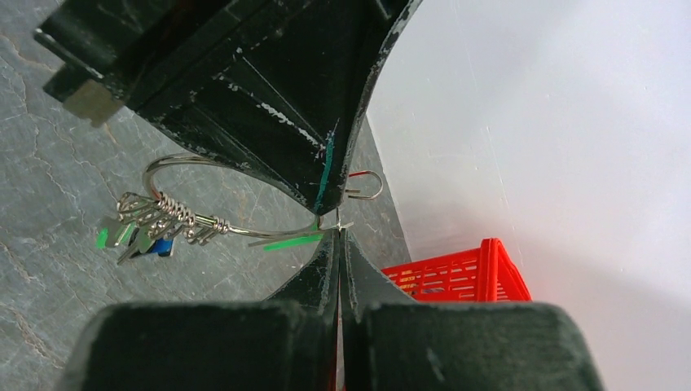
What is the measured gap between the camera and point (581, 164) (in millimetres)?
608

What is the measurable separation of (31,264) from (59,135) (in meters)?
0.119

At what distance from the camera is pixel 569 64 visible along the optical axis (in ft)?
1.882

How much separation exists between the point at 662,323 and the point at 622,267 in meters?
0.118

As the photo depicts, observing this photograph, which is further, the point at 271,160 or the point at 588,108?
the point at 588,108

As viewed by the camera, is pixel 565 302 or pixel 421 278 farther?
pixel 565 302

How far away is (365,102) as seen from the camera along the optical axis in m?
0.107

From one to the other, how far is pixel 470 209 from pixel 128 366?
75.7 centimetres

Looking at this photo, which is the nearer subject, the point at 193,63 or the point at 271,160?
the point at 193,63

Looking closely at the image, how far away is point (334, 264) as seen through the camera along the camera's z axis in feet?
0.343

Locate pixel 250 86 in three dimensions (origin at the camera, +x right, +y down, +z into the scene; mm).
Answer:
(-25, -30, 95)

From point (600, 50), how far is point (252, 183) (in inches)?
22.79

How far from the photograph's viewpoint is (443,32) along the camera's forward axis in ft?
2.149

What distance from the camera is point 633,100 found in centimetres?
54.7

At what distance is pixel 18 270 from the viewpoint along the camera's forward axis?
0.946ft

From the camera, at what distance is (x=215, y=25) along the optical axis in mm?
73

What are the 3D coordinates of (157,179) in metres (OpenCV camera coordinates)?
(-0.209, -0.019, 0.391)
